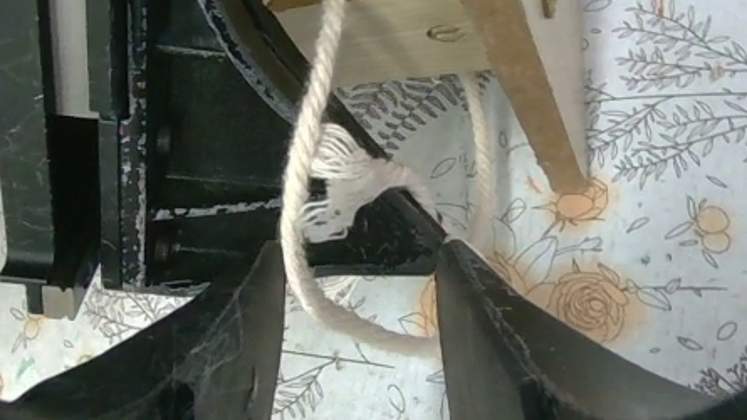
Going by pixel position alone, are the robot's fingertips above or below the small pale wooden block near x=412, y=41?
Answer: Below
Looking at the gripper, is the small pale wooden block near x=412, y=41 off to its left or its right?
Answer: Right
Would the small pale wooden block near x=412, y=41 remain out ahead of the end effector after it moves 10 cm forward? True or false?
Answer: False
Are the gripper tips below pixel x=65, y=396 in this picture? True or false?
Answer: False
